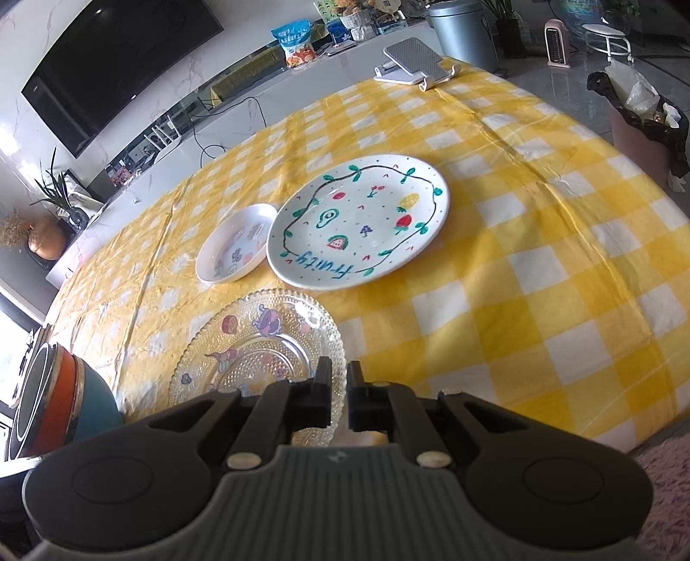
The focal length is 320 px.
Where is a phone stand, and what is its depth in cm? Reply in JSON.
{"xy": [414, 61], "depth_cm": 35.4}
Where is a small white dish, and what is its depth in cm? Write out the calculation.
Location: (235, 250)
Edges: (200, 280), (276, 209)
Apparent size = √((276 - 200)² + (280 - 209)²) = 104 px
Physical size ≈ 9.8 cm
Distance from the camera = focal length · physical size / apparent size = 320 · 9.8 / 104 = 30.2 cm
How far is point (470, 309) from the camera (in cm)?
16.8
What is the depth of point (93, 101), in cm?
117.5
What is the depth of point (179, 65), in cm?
125.6
